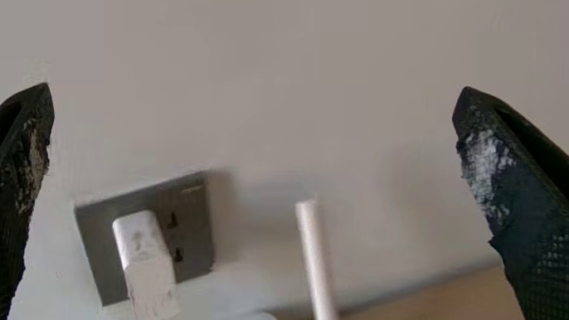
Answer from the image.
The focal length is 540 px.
Which of the two, the adapter near (144, 259) or the spot at pixel (20, 16), is further from the camera? Answer in a sentence.
Out of the adapter near (144, 259) and the spot at pixel (20, 16), the one further from the camera is the adapter near (144, 259).
Tell me the distance from the viewpoint to the spot at pixel (349, 65). Tell me briefly.
The depth of the spot at pixel (349, 65) is 36.9 cm.
Find the distance between the spot at pixel (4, 55) and the camera. Answer in a sentence.
The z-distance from the camera to the spot at pixel (4, 55) is 27.5 cm.
